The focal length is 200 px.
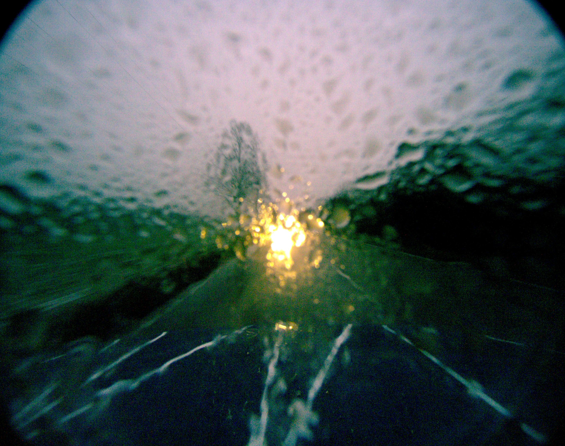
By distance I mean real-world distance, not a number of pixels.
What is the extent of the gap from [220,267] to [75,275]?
11.9 metres

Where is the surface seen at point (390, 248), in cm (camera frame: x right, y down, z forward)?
(608, 134, 1131)

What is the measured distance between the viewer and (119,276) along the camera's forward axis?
1112 centimetres

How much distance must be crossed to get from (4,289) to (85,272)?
327cm

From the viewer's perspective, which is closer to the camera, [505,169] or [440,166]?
[505,169]

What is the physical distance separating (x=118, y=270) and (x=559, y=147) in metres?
26.7

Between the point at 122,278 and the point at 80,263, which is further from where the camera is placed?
the point at 80,263

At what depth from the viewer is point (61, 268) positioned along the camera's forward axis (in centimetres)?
1440

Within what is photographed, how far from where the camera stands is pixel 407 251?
10.0m

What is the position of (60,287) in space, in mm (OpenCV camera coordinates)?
(-10773, 2996, 9570)

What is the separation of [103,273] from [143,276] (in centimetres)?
484

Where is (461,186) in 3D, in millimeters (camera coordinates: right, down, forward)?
(13230, -2905, 14737)

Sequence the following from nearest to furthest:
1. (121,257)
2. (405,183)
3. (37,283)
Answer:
1. (37,283)
2. (121,257)
3. (405,183)

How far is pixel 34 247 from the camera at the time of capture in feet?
95.0

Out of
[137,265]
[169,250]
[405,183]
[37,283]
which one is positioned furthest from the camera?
[169,250]

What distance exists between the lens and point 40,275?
41.5ft

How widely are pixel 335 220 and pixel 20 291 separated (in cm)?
3955

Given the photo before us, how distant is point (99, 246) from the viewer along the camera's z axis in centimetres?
2921

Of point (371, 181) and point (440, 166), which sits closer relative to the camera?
point (440, 166)

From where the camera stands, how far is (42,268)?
14.8 meters

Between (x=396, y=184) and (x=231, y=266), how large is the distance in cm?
2333

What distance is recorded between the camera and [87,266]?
49.5 feet

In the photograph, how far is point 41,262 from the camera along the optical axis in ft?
55.7
